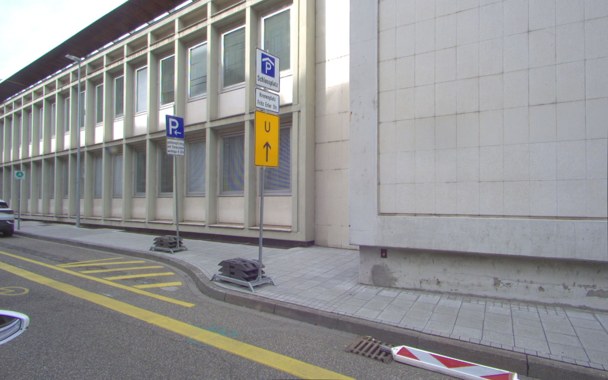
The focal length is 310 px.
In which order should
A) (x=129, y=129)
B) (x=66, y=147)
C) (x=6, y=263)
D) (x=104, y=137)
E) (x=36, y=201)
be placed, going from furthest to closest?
(x=36, y=201) → (x=66, y=147) → (x=104, y=137) → (x=129, y=129) → (x=6, y=263)

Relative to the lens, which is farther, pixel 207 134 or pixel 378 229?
pixel 207 134

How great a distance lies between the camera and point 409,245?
5.00 metres

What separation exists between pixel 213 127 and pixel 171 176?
14.2 ft

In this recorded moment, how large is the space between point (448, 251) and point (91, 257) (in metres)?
8.94

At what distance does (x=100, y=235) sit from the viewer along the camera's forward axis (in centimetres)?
1268

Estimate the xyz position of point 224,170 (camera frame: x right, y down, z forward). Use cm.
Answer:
(-299, -90, 1158)

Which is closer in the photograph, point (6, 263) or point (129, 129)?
point (6, 263)

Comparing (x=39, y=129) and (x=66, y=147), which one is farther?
(x=39, y=129)

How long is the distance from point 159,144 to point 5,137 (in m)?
21.6

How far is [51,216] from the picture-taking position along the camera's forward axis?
62.9 feet

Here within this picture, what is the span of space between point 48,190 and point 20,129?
736 cm

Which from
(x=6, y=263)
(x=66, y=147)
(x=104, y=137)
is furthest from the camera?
(x=66, y=147)

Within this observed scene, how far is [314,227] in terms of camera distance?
947cm

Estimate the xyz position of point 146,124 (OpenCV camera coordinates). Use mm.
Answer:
(-7280, -3152, 14322)

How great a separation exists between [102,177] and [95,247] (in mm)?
7823

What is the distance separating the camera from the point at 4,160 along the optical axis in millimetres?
25416

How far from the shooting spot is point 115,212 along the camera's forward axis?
51.4ft

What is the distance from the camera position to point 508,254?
4.39 meters

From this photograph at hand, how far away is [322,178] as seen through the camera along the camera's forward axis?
9427 millimetres

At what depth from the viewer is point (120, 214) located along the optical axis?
50.5 feet

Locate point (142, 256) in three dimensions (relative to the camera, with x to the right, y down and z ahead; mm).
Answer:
(-4644, 1675, 8884)

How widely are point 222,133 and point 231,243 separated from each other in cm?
402
